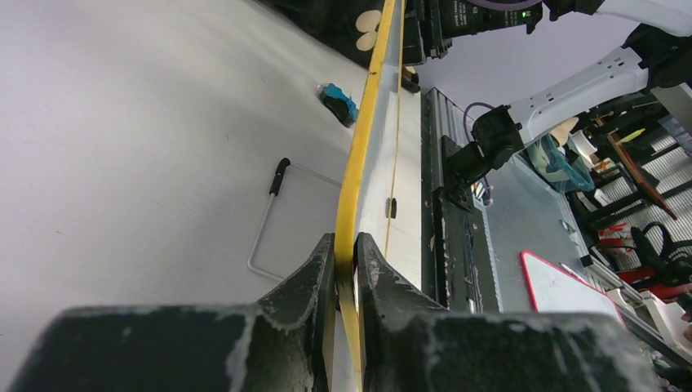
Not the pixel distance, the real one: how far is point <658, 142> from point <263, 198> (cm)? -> 444.8 cm
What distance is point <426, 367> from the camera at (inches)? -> 1.2 in
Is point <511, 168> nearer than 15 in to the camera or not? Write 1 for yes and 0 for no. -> 0
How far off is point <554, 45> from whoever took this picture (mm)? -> 824 mm
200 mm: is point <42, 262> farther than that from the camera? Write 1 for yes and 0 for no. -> 1
